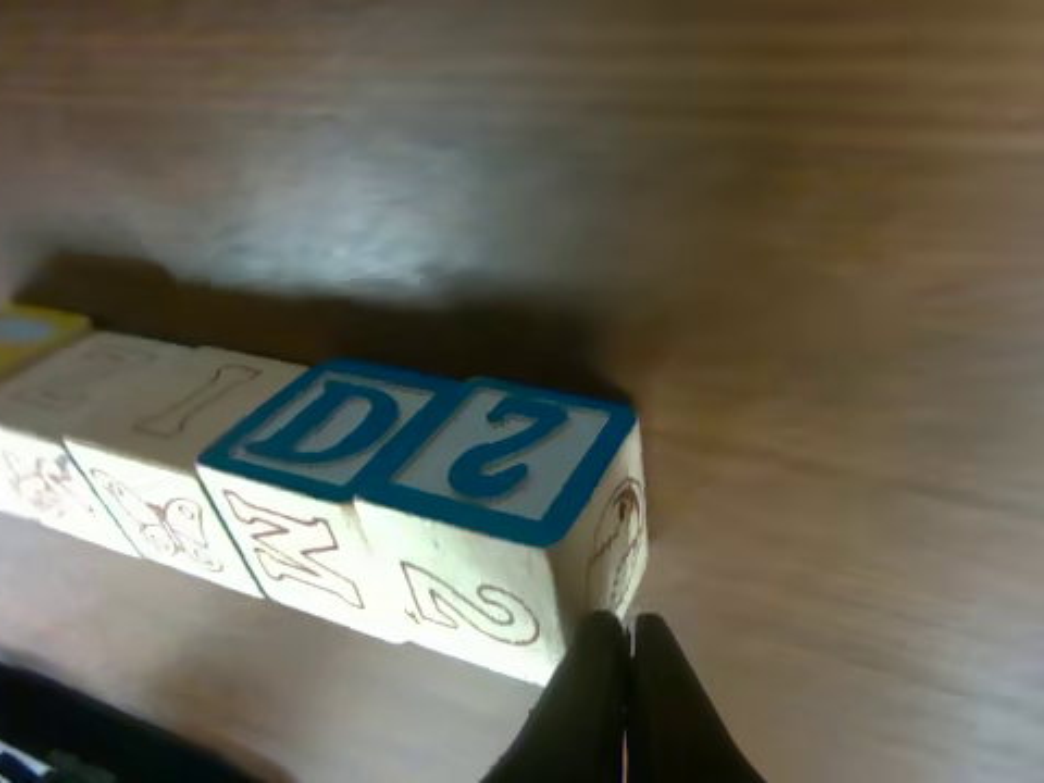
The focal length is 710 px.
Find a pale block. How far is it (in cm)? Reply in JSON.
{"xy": [138, 444], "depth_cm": 10.7}
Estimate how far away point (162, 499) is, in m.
0.107
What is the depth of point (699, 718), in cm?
6.4
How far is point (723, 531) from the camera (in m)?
0.111
